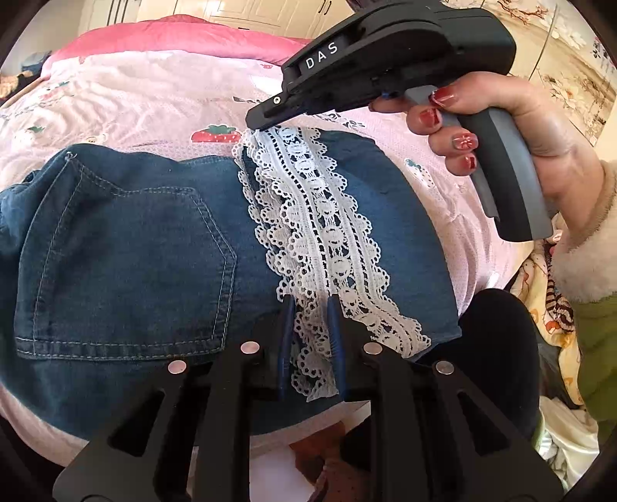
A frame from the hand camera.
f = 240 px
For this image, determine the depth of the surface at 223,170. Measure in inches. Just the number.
6.3
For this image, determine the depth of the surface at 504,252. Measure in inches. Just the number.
13.2
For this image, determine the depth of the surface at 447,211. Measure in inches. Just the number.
11.4
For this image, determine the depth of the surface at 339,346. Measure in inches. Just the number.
3.2
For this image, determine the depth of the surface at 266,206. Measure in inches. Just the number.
6.0
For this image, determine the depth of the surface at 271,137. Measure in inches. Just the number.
6.6
